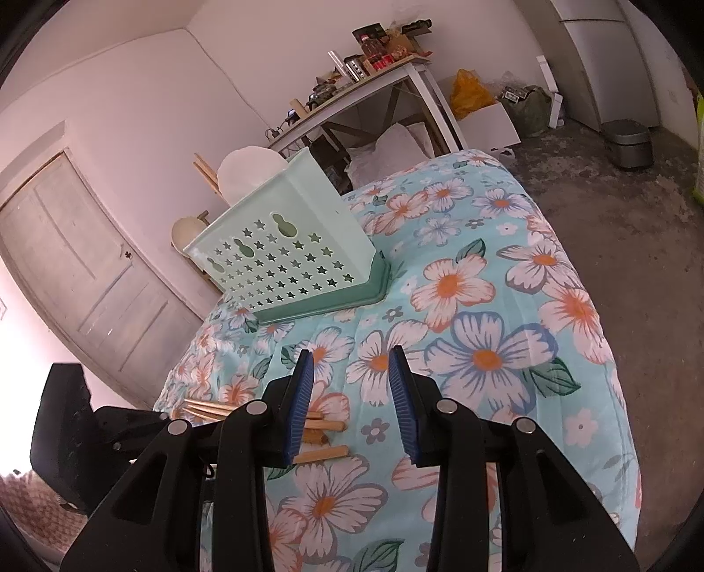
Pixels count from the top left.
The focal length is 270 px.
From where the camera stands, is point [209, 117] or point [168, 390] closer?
point [168, 390]
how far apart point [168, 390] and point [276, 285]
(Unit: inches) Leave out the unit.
10.8
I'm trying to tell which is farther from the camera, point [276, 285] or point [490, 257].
point [276, 285]
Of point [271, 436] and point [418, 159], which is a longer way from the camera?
point [418, 159]
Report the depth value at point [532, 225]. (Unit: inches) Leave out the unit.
7.4
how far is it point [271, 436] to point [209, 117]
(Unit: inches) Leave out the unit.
100.4
